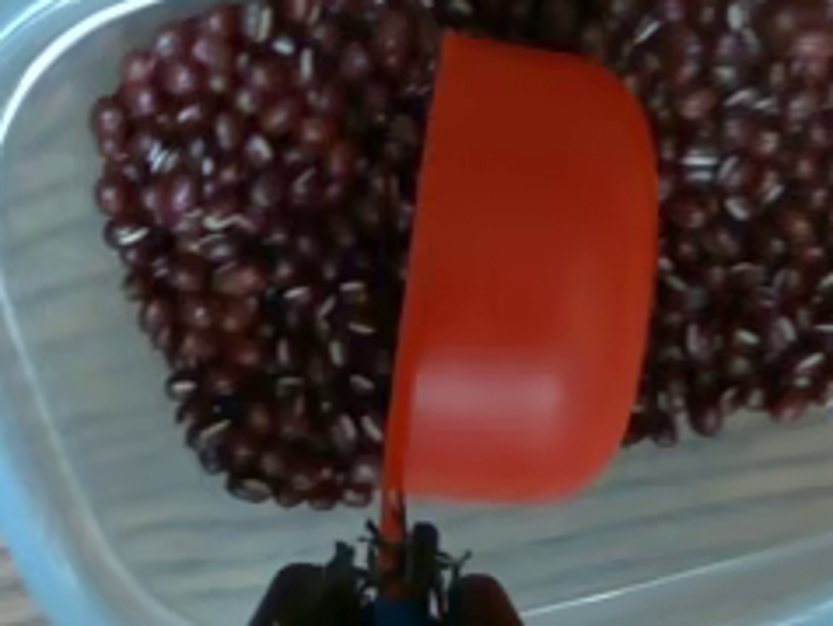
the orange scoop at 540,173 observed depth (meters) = 0.143
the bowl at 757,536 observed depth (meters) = 0.236
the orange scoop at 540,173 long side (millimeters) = 60
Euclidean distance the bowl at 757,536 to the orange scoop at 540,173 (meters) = 0.130
